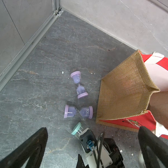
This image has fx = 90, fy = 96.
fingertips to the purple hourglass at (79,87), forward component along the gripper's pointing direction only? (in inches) About 10.5 inches.
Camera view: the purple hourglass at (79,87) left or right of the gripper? Should be left.
